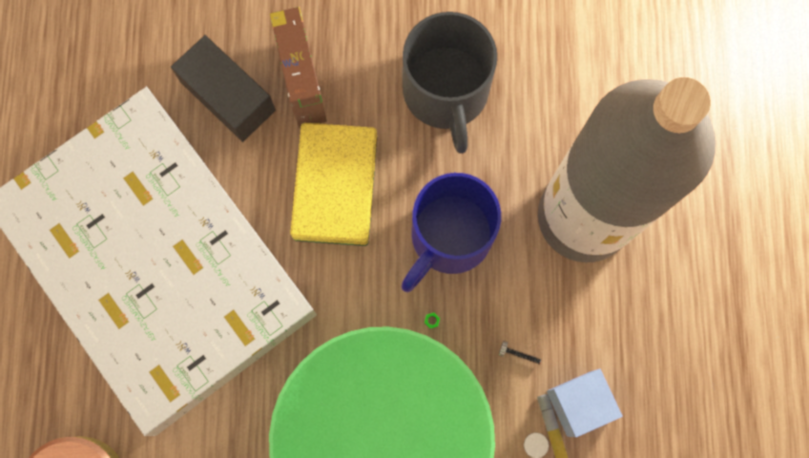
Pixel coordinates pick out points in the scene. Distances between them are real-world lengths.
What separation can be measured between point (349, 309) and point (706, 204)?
1.126 ft

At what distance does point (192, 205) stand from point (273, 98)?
136mm

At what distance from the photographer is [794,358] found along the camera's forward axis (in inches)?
32.92

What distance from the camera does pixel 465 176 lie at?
79.0 cm

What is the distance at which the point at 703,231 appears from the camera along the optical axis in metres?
0.860

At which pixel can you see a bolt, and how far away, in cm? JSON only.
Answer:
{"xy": [517, 353], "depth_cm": 82.7}

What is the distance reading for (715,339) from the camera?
0.839 m

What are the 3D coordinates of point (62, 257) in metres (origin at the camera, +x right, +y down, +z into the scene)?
(-0.297, 0.024, 0.812)

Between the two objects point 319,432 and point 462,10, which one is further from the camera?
point 462,10

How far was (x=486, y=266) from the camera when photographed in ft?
2.796

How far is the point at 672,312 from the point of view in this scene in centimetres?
84.4

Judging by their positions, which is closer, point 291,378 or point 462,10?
point 291,378

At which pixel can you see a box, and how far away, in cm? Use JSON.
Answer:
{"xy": [149, 262], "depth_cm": 81.1}

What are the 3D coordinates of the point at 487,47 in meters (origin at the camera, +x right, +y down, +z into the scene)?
(0.074, -0.163, 0.836)

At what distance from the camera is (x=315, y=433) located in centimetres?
80.8

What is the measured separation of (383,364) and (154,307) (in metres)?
0.203

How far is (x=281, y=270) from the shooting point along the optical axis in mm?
810

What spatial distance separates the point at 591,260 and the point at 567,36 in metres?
0.221

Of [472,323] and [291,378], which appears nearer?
[291,378]
